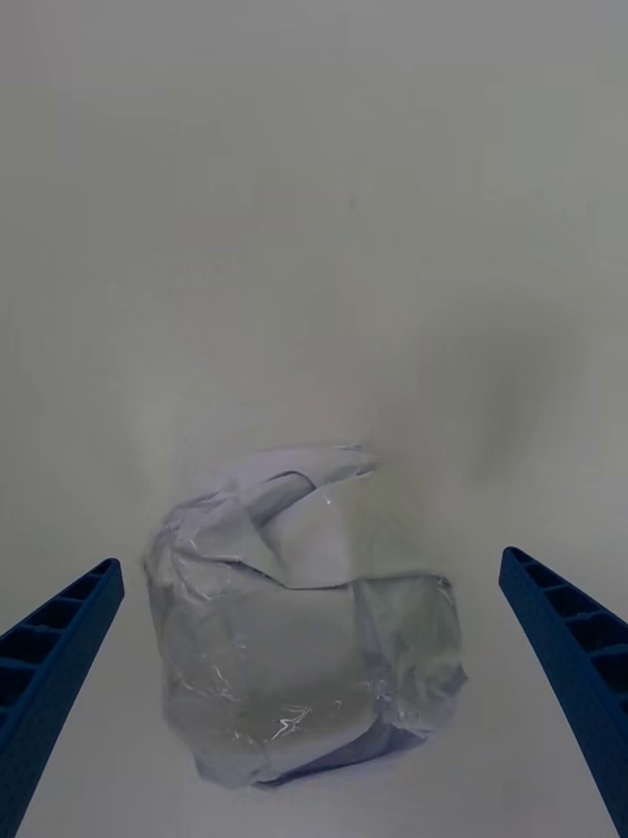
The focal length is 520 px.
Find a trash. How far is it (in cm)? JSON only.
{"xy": [305, 629], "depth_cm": 9.4}
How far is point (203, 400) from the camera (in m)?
0.161
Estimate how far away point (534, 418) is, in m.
0.161
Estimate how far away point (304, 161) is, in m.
0.161
